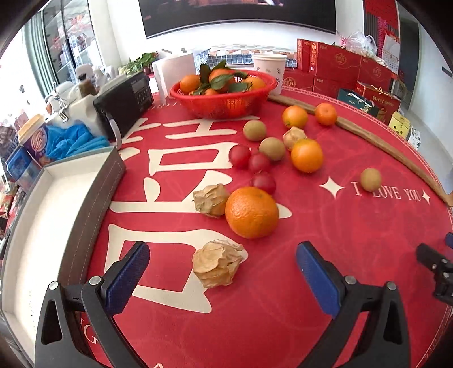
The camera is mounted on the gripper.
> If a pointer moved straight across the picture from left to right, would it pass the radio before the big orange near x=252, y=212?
Yes.
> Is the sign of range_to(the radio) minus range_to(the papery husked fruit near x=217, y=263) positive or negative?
Positive.
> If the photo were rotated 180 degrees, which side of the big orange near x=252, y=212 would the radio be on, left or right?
Right.
